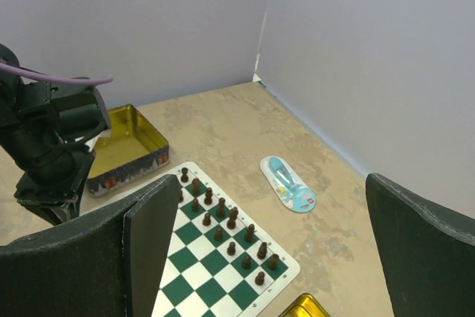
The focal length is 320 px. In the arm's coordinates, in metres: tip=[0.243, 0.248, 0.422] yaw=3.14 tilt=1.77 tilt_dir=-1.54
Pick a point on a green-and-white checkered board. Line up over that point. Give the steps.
Green-and-white checkered board: pixel (208, 288)
Going straight down, the gripper lands: below the picture
Offset right in the picture ≈ -0.026 m
Offset up in the picture ≈ 0.139 m
Picture right, in the arm's axes = (cos(yaw), sin(yaw)) = (cos(3.14), sin(3.14)) = (-1.000, 0.002)
Picture up, in the arm's axes = (-sin(yaw), cos(yaw)) = (-0.002, -1.000)
Move = offset right · picture right + offset up · picture up = -0.026 · (-1.000, 0.002) + 0.139 · (-0.002, -1.000) = (0.026, -0.139) m
Goal = tip + move = (0.243, 0.248) + (0.026, -0.139) = (0.269, 0.109) m
Distance to move = √(0.026² + (-0.139)²) = 0.141 m
Already lined up (within 0.02 m)? 0.141 ≥ 0.02, so no
